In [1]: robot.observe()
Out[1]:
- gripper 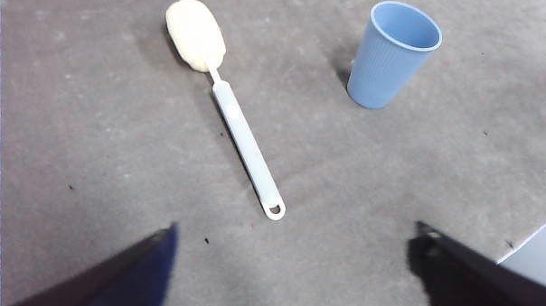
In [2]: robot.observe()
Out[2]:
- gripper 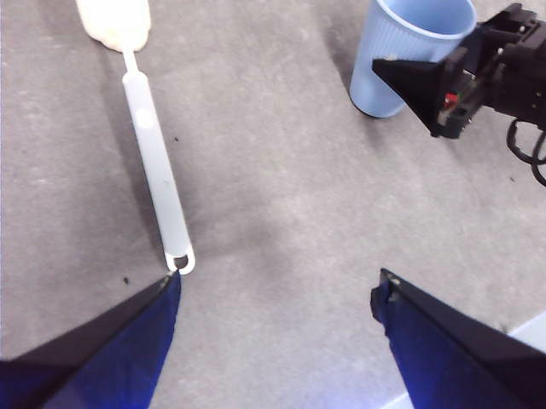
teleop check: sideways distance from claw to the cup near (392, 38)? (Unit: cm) right by 8.7 cm
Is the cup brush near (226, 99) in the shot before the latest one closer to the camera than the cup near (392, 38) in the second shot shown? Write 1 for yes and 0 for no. 0
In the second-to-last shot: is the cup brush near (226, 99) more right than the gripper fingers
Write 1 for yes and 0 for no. 0
